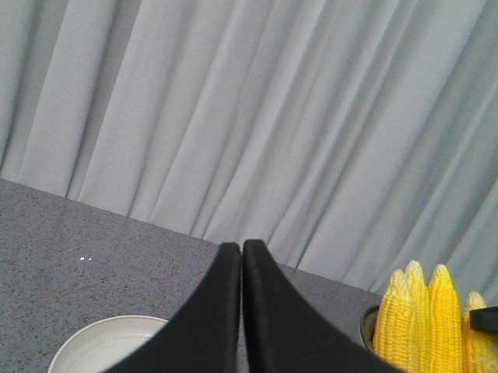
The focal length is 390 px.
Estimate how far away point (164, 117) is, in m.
0.733
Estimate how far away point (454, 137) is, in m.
0.776
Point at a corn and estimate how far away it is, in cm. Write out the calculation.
Location: (445, 341)
Edges: (431, 318), (460, 318)
Span in pixels = 460 - 431 = 29 px
Physical span ~ 3.6 cm
Distance from the camera = focal length * physical span / span in pixels = 390 * 3.6 / 29 = 48.4 cm
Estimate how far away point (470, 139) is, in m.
0.773
